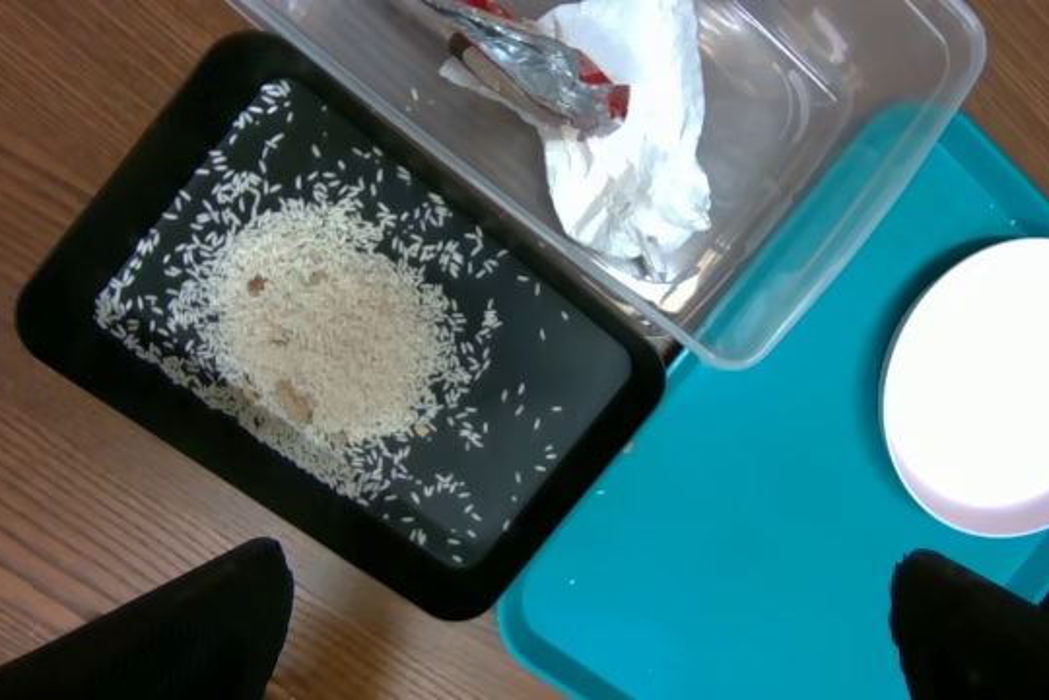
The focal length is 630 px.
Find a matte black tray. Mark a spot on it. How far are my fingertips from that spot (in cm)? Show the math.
Where the fingertips would meet: pixel (588, 575), depth ≈ 9.5 cm
Matte black tray: pixel (451, 580), depth ≈ 37.1 cm
Ahead = object depth − fingertip depth = 37.1 − 9.5 = 27.6 cm
Right of the fingertips ≈ -8.4 cm
Down from the fingertips ≈ 10.1 cm
Distance = √(ahead² + right² + down²) = √(27.6² + (-8.4)² + 10.1²) = 30.6 cm
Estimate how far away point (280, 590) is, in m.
0.09
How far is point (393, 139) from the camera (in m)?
0.33
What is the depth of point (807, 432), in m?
0.39
